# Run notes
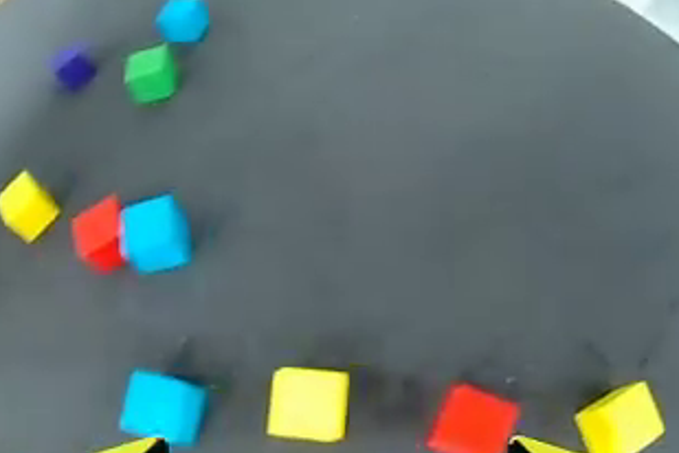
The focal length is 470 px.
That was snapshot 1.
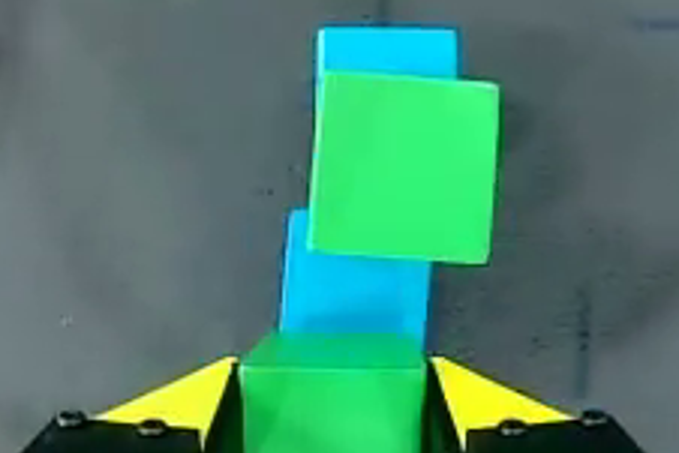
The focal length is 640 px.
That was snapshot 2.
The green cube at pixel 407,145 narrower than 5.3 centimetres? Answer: yes
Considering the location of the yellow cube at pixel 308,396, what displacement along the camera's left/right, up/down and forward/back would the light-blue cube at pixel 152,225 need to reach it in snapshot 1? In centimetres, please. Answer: 9.0 centimetres to the right; 8.1 centimetres down; 3.6 centimetres back
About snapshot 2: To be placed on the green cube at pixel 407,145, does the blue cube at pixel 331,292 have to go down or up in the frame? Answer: up
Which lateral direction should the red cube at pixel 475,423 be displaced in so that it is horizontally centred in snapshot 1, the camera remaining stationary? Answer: left
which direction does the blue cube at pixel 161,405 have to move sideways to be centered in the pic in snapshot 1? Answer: right
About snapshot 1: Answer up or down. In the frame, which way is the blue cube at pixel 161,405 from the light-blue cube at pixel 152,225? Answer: down
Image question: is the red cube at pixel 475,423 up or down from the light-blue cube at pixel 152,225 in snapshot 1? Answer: down
